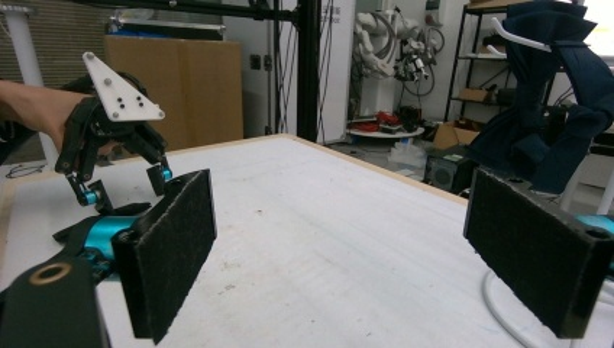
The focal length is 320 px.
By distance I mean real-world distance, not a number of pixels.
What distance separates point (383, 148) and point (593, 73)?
287.6 cm

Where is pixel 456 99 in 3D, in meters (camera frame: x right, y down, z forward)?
(1.410, -0.698, 2.960)

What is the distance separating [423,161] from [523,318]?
2541 mm

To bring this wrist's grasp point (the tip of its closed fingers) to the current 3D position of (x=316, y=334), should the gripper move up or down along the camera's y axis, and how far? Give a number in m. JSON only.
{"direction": "down", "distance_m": 0.118}

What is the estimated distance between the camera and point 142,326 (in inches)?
2.59

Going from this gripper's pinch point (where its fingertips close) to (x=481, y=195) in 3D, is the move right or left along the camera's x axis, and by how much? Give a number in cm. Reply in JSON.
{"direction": "right", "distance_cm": 4.3}

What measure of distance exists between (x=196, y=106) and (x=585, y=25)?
1973 mm

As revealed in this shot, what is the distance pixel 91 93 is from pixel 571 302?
467mm

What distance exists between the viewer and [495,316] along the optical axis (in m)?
0.26

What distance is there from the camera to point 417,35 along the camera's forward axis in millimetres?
3176

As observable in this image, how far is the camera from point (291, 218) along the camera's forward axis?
40.9 centimetres

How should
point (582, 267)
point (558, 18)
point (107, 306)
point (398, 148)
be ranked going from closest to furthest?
1. point (582, 267)
2. point (558, 18)
3. point (107, 306)
4. point (398, 148)

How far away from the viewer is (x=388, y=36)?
2944 millimetres

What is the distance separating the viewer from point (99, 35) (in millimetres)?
3396

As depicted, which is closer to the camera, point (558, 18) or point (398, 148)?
point (558, 18)

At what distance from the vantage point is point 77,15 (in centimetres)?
325.3

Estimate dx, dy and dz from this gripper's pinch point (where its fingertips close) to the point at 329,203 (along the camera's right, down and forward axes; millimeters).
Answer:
(22, 37, 338)

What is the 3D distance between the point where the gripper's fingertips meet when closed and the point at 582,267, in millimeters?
69

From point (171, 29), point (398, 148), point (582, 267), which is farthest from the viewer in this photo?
point (398, 148)

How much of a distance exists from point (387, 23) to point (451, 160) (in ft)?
6.17

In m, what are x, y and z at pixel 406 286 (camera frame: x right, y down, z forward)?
(0.093, 0.106, 0.295)

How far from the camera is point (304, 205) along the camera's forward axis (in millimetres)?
445

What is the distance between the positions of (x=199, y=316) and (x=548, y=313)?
249 millimetres

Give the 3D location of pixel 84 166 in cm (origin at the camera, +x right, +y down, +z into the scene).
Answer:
(-24.8, -0.8, 34.7)

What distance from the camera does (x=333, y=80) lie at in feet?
8.23

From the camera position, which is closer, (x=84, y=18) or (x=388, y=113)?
(x=388, y=113)

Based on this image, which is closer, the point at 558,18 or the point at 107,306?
the point at 558,18
